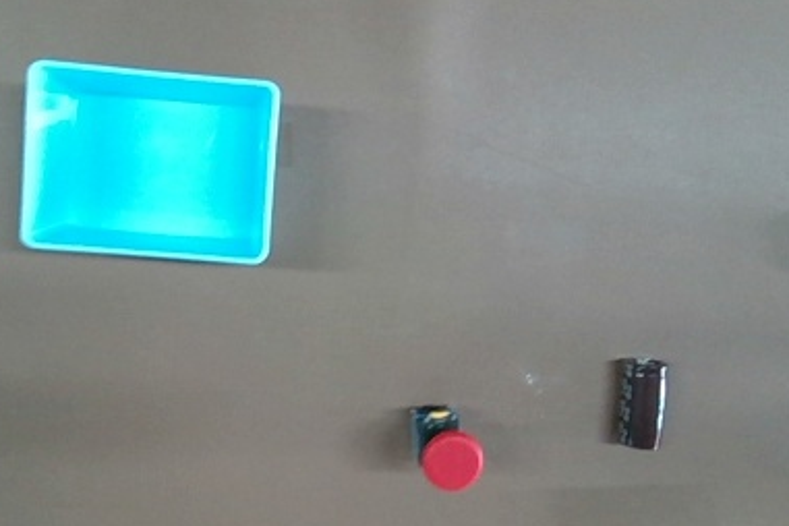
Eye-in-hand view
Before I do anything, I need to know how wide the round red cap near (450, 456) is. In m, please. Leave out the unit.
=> 0.040
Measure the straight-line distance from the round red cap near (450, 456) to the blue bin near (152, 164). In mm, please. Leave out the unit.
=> 273
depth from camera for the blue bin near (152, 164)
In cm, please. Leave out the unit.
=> 53.8
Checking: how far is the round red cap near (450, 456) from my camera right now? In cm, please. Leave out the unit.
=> 50.4
